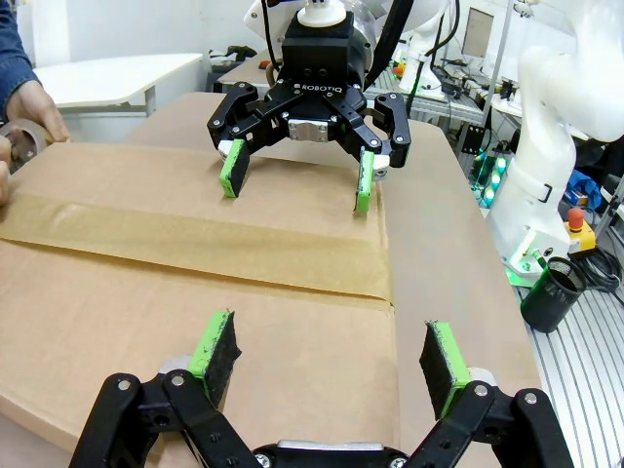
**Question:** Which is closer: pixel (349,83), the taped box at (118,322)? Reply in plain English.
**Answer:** Comparing pixel (349,83) and the taped box at (118,322), the smaller distance from the camera belongs to the taped box at (118,322).

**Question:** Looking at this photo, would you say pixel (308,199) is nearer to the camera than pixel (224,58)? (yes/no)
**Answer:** Yes.

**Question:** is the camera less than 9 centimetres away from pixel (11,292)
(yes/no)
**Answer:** No.

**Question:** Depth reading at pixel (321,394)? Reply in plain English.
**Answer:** The estimated depth of pixel (321,394) from the camera is 13.9 centimetres.

